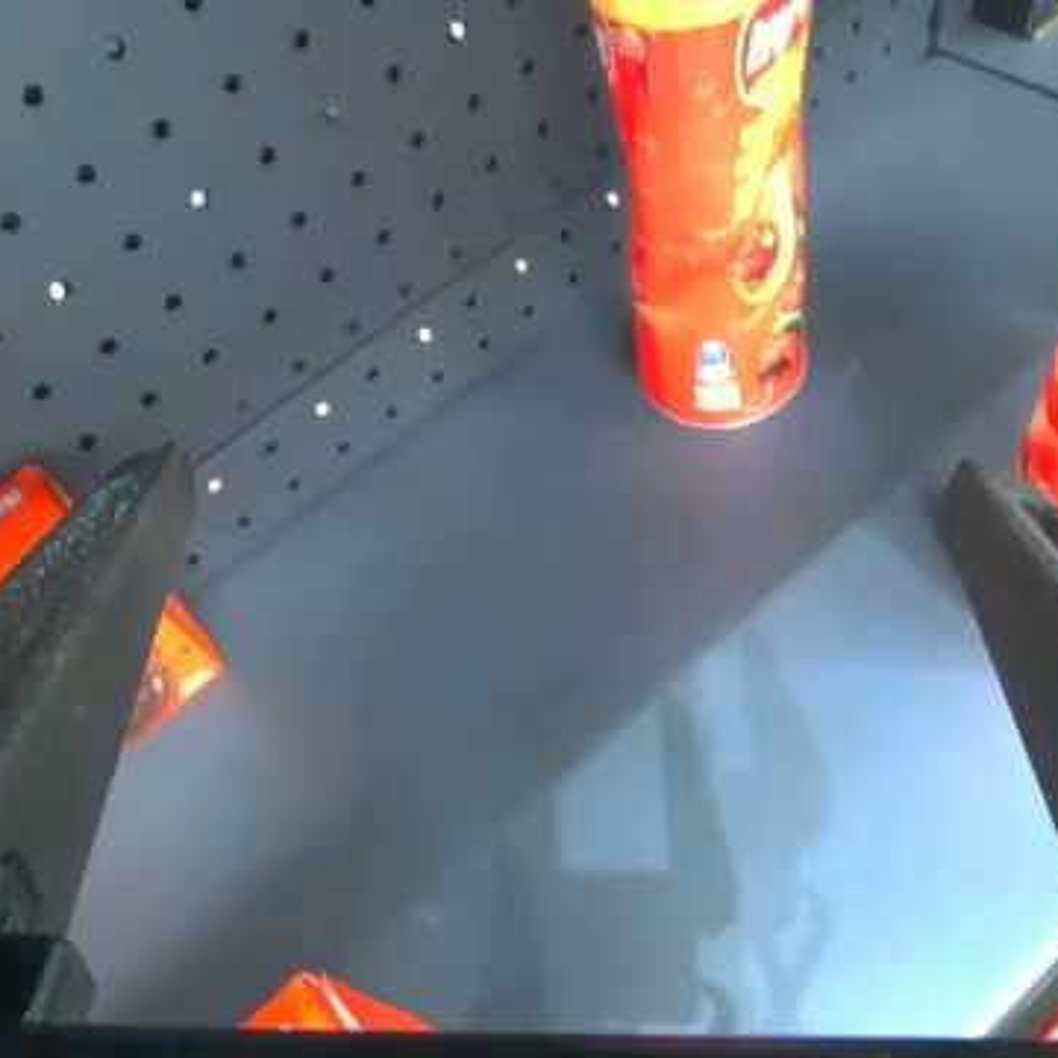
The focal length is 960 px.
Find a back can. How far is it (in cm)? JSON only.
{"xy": [709, 204], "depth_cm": 28.1}
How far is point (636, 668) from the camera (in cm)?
32.2
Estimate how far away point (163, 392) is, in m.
0.318
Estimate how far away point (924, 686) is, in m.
0.299
